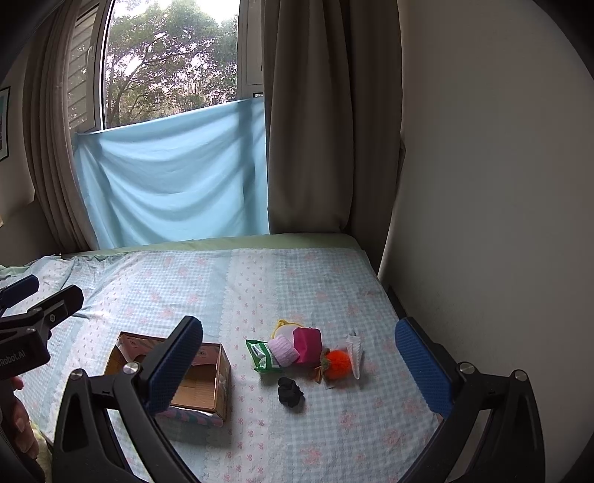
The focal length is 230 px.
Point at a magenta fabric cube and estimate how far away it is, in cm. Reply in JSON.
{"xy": [307, 346], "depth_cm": 52.1}
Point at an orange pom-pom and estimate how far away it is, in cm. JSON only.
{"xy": [337, 364], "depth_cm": 47.6}
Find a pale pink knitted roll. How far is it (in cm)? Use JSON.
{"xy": [283, 349], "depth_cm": 51.0}
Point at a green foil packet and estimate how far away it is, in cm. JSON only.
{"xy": [264, 357], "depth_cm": 50.5}
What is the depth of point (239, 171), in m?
1.075
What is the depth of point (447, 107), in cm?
47.3
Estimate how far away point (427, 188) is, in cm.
68.2
